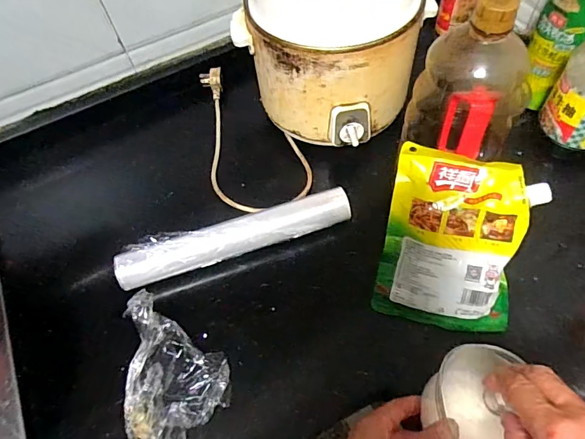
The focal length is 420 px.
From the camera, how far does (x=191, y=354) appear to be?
19.74 inches

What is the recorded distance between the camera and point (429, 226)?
0.448 m

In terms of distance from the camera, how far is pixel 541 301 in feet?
1.644

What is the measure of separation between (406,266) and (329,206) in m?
0.125

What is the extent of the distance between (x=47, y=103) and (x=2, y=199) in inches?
6.37

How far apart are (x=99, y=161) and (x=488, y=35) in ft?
2.026

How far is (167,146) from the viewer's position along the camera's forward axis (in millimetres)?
763

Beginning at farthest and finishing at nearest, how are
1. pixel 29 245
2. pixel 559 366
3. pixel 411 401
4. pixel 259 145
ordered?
1. pixel 259 145
2. pixel 29 245
3. pixel 559 366
4. pixel 411 401

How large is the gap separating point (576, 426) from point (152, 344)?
41.5cm

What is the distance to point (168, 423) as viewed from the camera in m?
0.464

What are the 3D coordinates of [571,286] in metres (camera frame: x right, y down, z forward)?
(0.335, 0.080, 0.501)

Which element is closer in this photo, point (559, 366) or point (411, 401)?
point (411, 401)

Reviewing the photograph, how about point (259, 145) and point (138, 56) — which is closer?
point (138, 56)

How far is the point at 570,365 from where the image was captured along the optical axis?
46.9cm

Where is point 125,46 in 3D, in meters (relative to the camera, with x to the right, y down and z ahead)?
(-0.256, -0.266, 0.639)

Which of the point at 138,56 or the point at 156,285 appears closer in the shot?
the point at 156,285

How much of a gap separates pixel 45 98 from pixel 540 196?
2.336ft

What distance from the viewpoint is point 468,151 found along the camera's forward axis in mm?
426

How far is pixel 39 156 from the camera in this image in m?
0.683

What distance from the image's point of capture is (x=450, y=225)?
0.447m

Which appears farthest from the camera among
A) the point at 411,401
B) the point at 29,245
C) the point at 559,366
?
the point at 29,245

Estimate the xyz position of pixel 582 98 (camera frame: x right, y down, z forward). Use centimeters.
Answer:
(36.0, -15.0, 50.8)

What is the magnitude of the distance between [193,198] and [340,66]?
1.422 ft
